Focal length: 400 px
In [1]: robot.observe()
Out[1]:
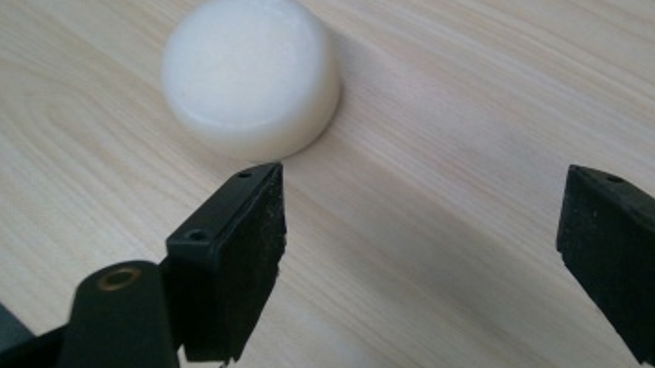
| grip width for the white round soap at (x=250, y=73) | 6.7 centimeters |
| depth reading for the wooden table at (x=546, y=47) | 17.9 centimeters |
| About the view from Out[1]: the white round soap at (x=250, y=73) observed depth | 14.4 centimeters |
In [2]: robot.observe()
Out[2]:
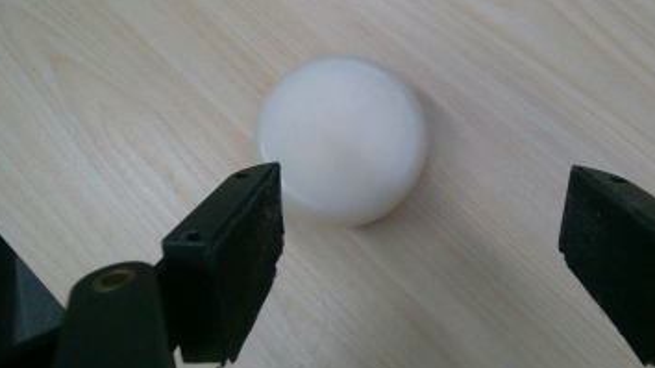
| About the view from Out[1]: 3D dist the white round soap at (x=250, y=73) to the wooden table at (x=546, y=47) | 12.7 centimeters |
